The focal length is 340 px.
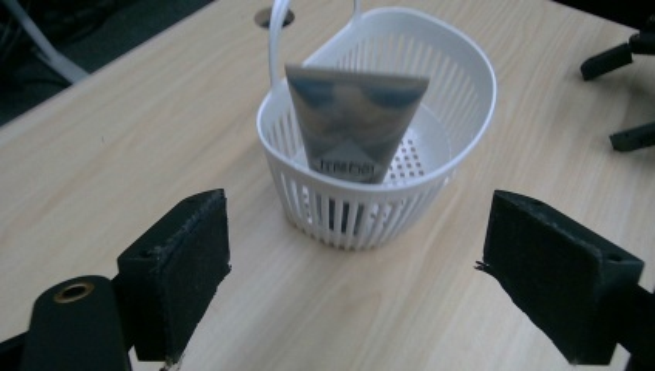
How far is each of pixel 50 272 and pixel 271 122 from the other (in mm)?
200

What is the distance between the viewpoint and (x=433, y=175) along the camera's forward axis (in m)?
0.169

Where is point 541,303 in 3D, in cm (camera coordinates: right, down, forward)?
(5.1, 2.8, 7.9)

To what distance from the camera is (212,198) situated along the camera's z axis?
9.0cm

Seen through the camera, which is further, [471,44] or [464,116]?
[464,116]

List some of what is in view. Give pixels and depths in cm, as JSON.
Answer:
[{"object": "tube", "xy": [351, 122], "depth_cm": 15.8}, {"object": "basket", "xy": [454, 99], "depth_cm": 25.4}]

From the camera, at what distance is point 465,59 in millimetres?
232

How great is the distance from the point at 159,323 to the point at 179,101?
312 millimetres

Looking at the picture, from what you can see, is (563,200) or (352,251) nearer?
(352,251)

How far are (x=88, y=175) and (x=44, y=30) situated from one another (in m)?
1.560

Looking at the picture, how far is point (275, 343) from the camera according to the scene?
220 mm

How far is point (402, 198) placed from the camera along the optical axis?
17.8 cm

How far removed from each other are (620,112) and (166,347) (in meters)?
0.434

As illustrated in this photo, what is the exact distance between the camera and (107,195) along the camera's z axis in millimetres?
277

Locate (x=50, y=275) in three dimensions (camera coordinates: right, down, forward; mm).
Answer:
(-201, 65, 241)

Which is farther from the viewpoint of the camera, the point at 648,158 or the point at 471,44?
the point at 648,158

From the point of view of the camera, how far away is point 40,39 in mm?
1279

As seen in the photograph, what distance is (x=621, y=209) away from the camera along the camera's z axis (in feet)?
0.903
